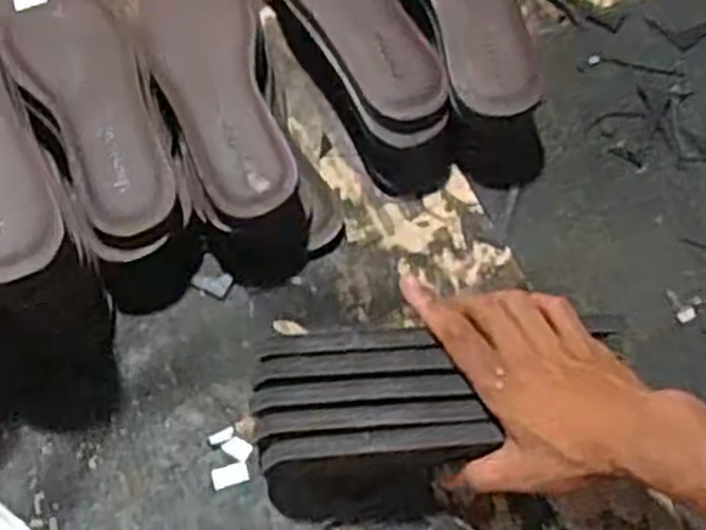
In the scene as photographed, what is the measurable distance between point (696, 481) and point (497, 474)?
12.3 centimetres

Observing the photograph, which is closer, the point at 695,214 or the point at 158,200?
the point at 158,200

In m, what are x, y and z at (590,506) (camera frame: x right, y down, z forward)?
(0.160, 0.163, 0.619)

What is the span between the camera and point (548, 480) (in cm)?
52.3

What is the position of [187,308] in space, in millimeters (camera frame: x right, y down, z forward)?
(-122, 32, 639)

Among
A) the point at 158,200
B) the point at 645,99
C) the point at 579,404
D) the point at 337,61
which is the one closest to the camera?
the point at 579,404

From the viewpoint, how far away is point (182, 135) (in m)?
0.60

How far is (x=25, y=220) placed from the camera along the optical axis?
48.0cm

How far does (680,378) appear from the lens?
666 millimetres

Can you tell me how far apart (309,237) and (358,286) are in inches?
2.02

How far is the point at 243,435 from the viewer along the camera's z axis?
619 millimetres

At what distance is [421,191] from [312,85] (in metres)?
0.13

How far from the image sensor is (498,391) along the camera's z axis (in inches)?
21.29

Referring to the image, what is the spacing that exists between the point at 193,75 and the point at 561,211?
0.992 ft

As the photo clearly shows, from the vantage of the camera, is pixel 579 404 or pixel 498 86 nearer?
pixel 579 404

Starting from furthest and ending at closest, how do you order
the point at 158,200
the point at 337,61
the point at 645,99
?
the point at 645,99
the point at 337,61
the point at 158,200

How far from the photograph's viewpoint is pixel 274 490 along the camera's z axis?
606mm

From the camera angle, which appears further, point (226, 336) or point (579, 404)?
point (226, 336)

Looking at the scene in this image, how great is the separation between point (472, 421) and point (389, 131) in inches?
8.47

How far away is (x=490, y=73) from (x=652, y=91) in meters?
0.16

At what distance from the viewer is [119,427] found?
60.9 centimetres

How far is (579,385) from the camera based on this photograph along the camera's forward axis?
20.98 inches

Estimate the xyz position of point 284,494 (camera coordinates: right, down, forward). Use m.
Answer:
(-0.047, 0.156, 0.605)
